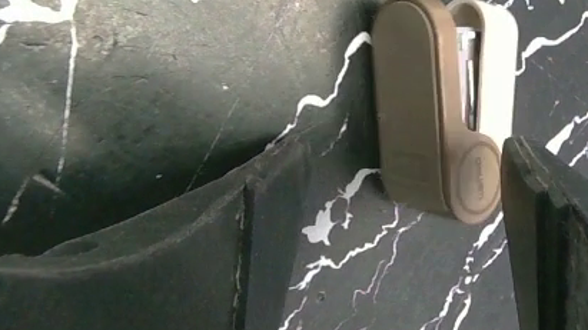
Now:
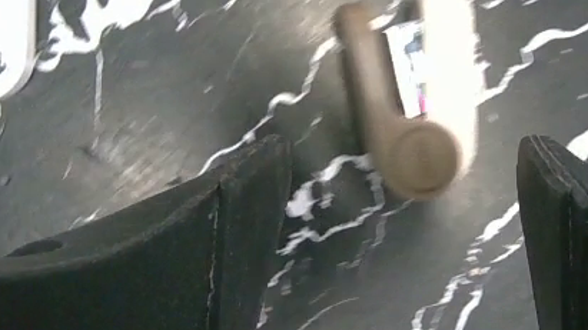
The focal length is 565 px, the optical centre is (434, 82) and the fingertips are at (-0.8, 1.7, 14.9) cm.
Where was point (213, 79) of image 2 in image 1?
[232, 72]
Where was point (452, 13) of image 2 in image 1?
[504, 22]
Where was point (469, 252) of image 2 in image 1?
[466, 261]
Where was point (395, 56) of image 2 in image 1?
[462, 63]
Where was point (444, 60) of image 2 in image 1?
[498, 68]
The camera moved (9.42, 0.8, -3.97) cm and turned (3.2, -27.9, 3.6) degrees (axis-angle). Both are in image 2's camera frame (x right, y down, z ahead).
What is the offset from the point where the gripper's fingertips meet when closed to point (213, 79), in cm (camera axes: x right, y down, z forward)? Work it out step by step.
Same point in image 1: (232, 72)
Lens distortion: small
With the camera's turn undone = (232, 72) rotated by (-3.2, 27.9, -3.6) degrees = (516, 107)
Shift in x = 516 - 213 = 303 px
Pixels from centre = 516 - 434 = 82 px
Depth = (focal length * move right - pixels from centre * move ahead) / shift = (565 * 9.42 - 82 * (-3.97)) / 303 = (5322.3 - (-325.54)) / 303 = 5647.84 / 303 = 18.6 cm
Right of the camera = (x - centre x) * depth / focal length = (213 - 434) * 18.6 / 565 = -7.3 cm
Down from the camera = (y - centre y) * depth / focal length = (79 - 82) * 18.6 / 565 = -0.1 cm
From the fingertips = (right, down, depth) - fingertips = (-7.3, -0.1, 18.6) - (-0.8, 1.7, 14.9) = (-6.5, -1.8, 3.7) cm
Would closing now pinch that exact spot? no
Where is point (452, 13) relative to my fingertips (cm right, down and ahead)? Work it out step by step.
Same point in image 1: (504, 22)
Lens distortion: small
With the camera's turn undone = (504, 22) rotated by (-3.2, 27.9, -3.6) degrees = (823, 30)
Shift in x = 823 - 452 = 371 px
Pixels from centre = 823 - 434 = 389 px
Depth = (focal length * move right - pixels from centre * move ahead) / shift = (565 * 9.42 - 389 * (-3.97)) / 371 = (5322.3 - (-1544.33)) / 371 = 6866.63 / 371 = 18.5 cm
Right of the camera = (x - centre x) * depth / focal length = (452 - 434) * 18.5 / 565 = 0.6 cm
Down from the camera = (y - centre y) * depth / focal length = (13 - 82) * 18.5 / 565 = -2.3 cm
From the fingertips = (right, down, depth) - fingertips = (0.6, -2.3, 18.5) - (-0.8, 1.7, 14.9) = (1.4, -4.0, 3.6) cm
Would closing now pinch that exact spot? no
